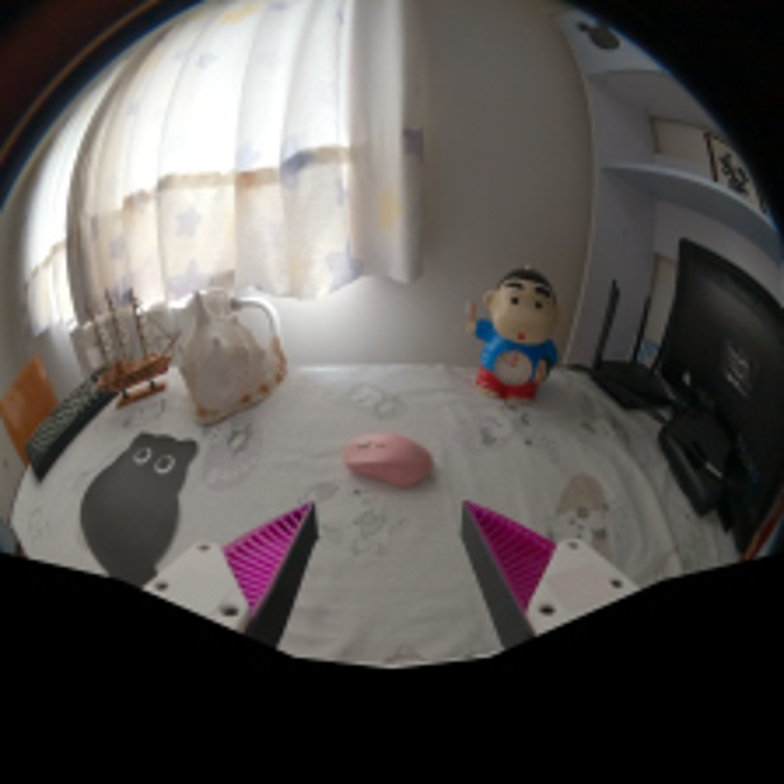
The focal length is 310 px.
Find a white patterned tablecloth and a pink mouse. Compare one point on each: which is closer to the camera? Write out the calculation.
White patterned tablecloth: pixel (386, 561), depth ≈ 27.7 cm
Pink mouse: pixel (390, 460), depth ≈ 35.9 cm
Comparison: 27.7 < 35.9
Closer: white patterned tablecloth
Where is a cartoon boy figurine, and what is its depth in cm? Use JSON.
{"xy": [519, 341], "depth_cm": 44.0}
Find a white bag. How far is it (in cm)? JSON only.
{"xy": [229, 351], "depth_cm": 42.0}
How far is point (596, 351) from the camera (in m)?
0.574
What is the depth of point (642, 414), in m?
0.485
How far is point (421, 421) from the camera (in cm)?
46.7
